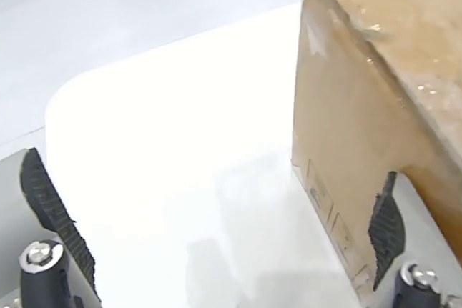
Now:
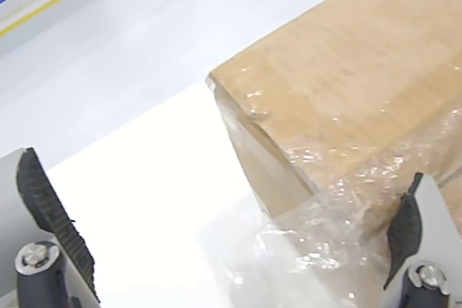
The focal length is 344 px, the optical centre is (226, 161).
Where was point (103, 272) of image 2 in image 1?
[150, 194]
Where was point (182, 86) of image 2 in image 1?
[214, 24]
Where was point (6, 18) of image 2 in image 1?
out of view
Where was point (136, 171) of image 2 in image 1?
[198, 91]
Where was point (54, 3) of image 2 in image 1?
out of view
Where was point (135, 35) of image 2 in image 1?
out of view
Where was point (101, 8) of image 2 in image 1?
out of view
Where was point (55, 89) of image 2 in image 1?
out of view
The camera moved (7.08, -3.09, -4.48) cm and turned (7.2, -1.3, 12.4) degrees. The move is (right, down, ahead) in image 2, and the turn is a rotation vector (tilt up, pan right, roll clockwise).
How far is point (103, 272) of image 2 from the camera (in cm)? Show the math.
Same point in image 1: (150, 194)
Lens distortion: small
With the camera's turn undone = (150, 194) rotated by (-7.2, 1.3, -12.4) degrees = (170, 253)
Parallax in x = 170 − 103 = 67 px
Pixels from centre = 170 − 226 = -56 px
Depth = (focal length × move right − pixels from centre × move ahead) / parallax = (344 × 7.08 − (-56) × (-4.48)) / 67 = (2435.52 − 250.88) / 67 = 2184.64 / 67 = 32.6 cm
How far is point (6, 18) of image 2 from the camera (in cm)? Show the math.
Same point in image 1: out of view, so can't triangulate
Depth ≈ 235.5 cm
